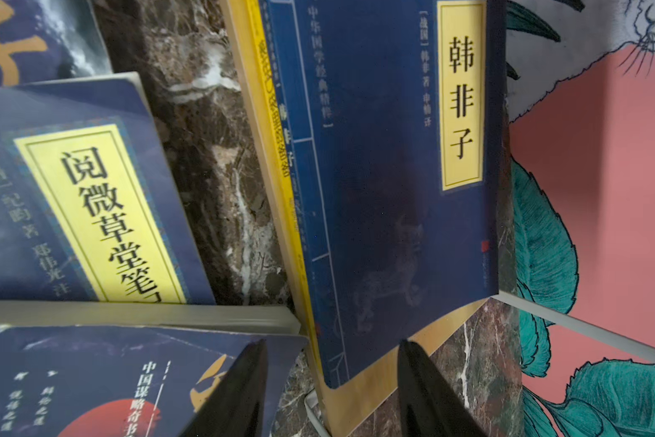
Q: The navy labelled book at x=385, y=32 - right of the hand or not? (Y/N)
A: Y
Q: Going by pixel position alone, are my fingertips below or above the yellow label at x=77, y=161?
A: below
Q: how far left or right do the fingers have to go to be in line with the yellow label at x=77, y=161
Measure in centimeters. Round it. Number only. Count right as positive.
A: -9
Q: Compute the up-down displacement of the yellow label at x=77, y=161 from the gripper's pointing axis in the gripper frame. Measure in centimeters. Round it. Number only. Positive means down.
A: -5
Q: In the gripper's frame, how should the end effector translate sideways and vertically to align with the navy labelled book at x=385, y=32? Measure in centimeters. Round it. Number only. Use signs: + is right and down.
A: 3, -9
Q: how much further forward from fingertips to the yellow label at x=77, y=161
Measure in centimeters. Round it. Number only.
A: 4
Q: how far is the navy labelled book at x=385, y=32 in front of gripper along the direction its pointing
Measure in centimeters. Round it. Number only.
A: 9
